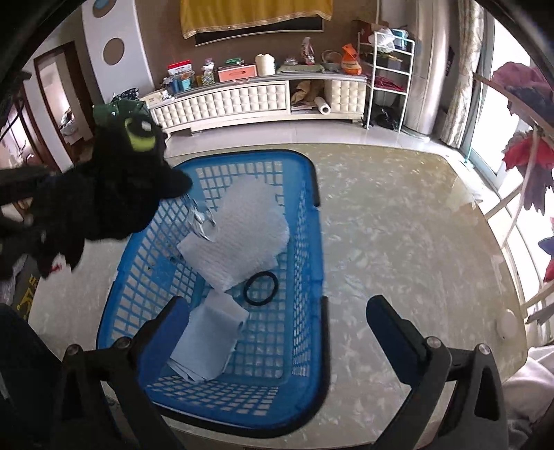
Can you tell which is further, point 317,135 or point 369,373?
point 317,135

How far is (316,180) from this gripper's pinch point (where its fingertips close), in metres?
0.123

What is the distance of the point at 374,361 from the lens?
0.203m

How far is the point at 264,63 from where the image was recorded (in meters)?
1.084

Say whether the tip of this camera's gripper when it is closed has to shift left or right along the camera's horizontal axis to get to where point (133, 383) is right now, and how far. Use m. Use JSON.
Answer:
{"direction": "left", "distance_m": 0.050}

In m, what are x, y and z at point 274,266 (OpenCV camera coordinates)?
(-0.006, 0.041, 0.285)

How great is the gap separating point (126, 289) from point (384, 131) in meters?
1.829

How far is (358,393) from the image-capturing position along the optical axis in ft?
0.598

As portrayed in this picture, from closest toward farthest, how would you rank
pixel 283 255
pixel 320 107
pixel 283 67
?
pixel 283 255, pixel 283 67, pixel 320 107

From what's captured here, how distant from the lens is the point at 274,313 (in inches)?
9.98

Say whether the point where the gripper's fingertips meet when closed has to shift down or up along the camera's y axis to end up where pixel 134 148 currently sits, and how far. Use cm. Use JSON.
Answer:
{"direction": "up", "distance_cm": 8.9}

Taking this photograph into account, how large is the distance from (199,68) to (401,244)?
1813mm

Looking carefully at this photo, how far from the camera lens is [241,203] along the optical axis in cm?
23.8

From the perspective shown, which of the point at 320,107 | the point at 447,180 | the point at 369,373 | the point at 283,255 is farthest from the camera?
the point at 320,107

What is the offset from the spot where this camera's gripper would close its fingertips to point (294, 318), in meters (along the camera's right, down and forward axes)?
(0.017, 0.062, 0.109)

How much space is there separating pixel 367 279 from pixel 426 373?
239 millimetres

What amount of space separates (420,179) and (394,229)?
19.1cm

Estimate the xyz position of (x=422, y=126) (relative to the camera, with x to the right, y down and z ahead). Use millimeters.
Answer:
(1194, -909, 1291)

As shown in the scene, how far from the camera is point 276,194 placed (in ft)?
0.822

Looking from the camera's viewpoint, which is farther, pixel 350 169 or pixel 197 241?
pixel 350 169

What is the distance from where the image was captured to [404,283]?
26.1 centimetres

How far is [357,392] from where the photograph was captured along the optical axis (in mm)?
183

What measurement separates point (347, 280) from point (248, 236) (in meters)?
0.146

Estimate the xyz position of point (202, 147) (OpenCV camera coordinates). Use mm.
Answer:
(-564, -642, 1395)

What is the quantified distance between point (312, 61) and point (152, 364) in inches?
66.91

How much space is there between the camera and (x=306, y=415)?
0.284 feet
